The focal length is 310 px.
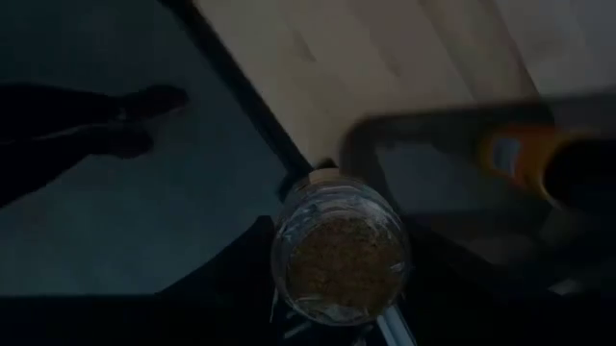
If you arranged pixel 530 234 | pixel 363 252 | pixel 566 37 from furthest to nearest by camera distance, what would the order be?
pixel 530 234 > pixel 566 37 > pixel 363 252

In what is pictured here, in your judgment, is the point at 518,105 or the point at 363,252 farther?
the point at 518,105

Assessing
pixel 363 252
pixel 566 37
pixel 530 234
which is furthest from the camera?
pixel 530 234

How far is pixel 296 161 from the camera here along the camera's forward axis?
29.2 centimetres

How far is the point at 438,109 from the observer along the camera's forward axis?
27.3 centimetres

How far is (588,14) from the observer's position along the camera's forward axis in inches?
9.71

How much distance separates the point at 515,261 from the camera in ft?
0.98

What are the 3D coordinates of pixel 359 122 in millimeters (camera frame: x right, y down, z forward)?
(43, -46, 279)

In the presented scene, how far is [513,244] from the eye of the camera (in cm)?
29.6

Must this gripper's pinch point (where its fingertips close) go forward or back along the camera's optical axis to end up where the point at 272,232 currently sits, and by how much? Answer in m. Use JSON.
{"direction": "back", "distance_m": 0.020}

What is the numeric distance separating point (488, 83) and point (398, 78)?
0.250 feet

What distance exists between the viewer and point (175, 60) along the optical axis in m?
0.27

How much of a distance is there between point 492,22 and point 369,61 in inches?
4.05

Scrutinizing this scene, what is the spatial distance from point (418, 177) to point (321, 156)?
0.09 m

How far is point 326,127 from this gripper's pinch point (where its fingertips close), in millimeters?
183

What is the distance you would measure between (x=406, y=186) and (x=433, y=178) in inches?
1.00

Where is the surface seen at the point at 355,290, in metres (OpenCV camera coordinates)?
(0.013, 0.033, 0.088)

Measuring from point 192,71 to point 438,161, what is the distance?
0.764 feet

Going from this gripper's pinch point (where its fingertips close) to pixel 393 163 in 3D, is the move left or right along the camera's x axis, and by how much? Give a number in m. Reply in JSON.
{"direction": "right", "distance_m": 0.065}

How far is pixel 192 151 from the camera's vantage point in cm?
30.2

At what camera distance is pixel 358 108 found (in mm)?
276

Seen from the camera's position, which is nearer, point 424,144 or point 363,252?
point 363,252

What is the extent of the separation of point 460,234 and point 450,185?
0.165 ft

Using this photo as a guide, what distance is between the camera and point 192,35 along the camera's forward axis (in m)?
0.27

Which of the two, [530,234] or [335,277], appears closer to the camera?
[335,277]

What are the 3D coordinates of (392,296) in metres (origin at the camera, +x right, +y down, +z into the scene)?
(0.023, 0.034, 0.088)

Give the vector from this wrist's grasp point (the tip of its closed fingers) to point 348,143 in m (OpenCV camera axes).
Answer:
(0.024, -0.047, 0.175)
